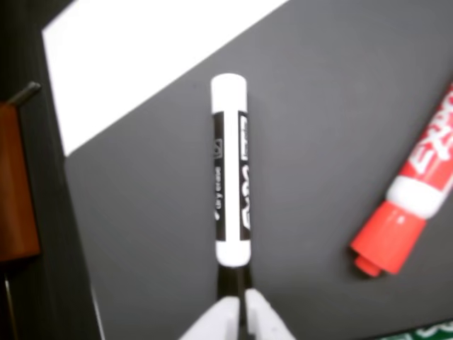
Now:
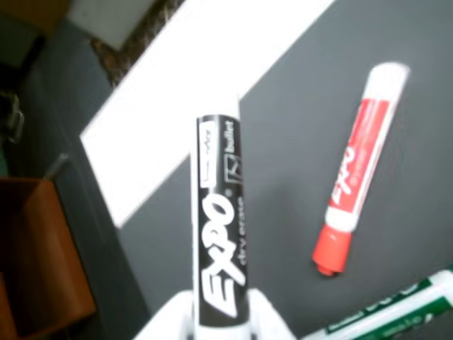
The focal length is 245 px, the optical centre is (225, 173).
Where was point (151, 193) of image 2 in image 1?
[123, 120]
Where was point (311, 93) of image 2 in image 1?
[392, 16]
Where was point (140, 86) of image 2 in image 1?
out of view
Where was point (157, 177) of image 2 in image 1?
[136, 100]
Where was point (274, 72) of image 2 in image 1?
out of view
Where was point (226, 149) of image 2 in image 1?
moved
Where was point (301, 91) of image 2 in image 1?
[378, 10]
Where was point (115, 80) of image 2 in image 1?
out of view
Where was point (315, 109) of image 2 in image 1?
[393, 40]
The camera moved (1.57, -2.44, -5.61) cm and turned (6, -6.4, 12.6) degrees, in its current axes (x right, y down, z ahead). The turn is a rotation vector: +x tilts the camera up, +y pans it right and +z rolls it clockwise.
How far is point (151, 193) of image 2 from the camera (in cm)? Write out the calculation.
Match in image 1: (123, 120)
Lens distortion: small
Corrected for the turn = (123, 120) rotated by (-6, 6.4, -12.6) degrees = (149, 167)
Disparity in y = 167 - 193 = -26 px
Pixels from centre = 167 - 173 = -6 px
Depth = (focal length * move down - pixels from centre * move ahead) / disparity = (245 * (-2.44) - (-6) * (-5.61)) / (-26) = (-597.8 - 33.66) / (-26) = -631.46 / (-26) = 24.3 cm
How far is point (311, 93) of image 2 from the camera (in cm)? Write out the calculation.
Match in image 1: (392, 16)
Lens distortion: small
Corrected for the turn = (392, 16) rotated by (-6, 6.4, -12.6) degrees = (384, 5)
Disparity in y = 5 - 93 = -88 px
Pixels from centre = 5 - 173 = -168 px
Depth = (focal length * move down - pixels from centre * move ahead) / disparity = (245 * (-2.44) - (-168) * (-5.61)) / (-88) = (-597.8 - 942.48) / (-88) = -1540.28 / (-88) = 17.5 cm
